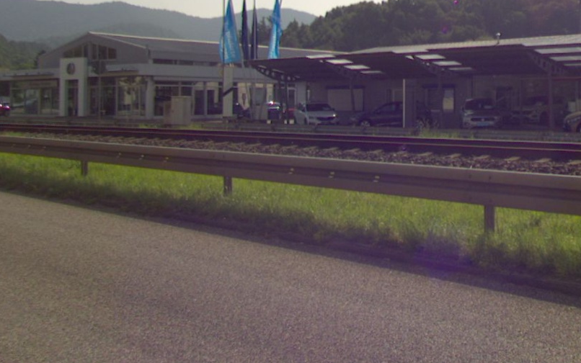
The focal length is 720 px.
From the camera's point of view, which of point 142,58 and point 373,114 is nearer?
point 373,114

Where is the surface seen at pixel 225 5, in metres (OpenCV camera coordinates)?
(-3.86, -10.49, 44.29)

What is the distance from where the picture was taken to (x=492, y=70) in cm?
3299

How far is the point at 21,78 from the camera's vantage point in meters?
65.7

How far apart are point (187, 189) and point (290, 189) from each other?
1.56 m

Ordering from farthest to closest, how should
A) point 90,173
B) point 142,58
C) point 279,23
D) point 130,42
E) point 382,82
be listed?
point 130,42 > point 142,58 > point 279,23 > point 382,82 > point 90,173

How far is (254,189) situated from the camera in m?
10.1

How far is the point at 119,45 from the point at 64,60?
8263 millimetres

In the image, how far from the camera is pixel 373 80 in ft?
129

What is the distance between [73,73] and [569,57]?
42368 millimetres

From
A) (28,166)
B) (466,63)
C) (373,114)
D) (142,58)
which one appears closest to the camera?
(28,166)

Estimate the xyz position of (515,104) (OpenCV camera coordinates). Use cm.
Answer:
(1236, -404, 3807)

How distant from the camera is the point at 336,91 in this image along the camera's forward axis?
4250 cm

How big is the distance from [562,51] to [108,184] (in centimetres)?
2584

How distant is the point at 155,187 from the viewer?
33.6 ft

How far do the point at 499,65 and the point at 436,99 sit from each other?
20.4 feet

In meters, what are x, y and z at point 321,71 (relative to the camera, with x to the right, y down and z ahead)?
(1.77, -5.98, 40.38)

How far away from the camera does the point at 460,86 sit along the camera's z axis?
118 feet

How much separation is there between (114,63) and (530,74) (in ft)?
118

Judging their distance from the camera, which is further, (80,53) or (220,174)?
(80,53)

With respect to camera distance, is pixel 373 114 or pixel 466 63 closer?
pixel 466 63

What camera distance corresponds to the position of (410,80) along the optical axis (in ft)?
125

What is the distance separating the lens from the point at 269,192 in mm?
10223
